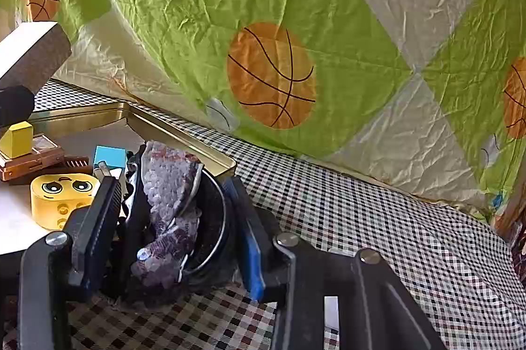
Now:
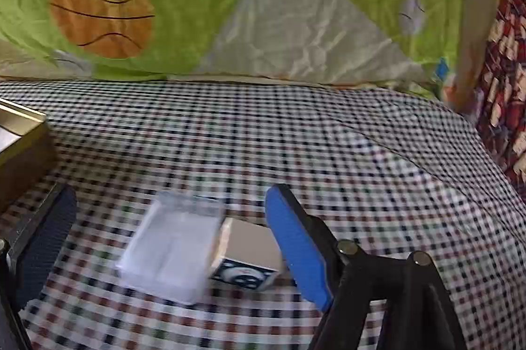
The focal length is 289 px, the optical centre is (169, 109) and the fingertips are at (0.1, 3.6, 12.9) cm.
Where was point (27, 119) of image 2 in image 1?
[212, 161]
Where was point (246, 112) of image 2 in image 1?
[362, 203]
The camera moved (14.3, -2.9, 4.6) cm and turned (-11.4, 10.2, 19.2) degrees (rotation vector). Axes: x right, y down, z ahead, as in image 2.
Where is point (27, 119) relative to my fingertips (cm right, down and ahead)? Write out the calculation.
Match in image 1: (212, 161)
Lens distortion: too large to triangulate
Depth by eye: about 29.2 cm
Right of the camera: about -15.7 cm
Down from the camera: about 1.1 cm
Offset = (right, down, depth) - fingertips = (-15.7, 1.1, 29.2) - (0.1, 3.6, 12.9) = (-15.8, -2.5, 16.3) cm
Would closing now pinch that exact spot? no
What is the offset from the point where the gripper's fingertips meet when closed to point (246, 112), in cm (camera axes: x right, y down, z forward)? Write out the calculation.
Match in image 1: (362, 203)
Lens distortion: too large to triangulate
Depth by eye: about 35.7 cm
Right of the camera: about 9.7 cm
Down from the camera: about 0.4 cm
Offset = (right, down, depth) - fingertips = (9.7, 0.4, 35.7) - (0.1, 3.6, 12.9) = (9.6, -3.2, 22.8) cm
Would closing now pinch that exact spot? no
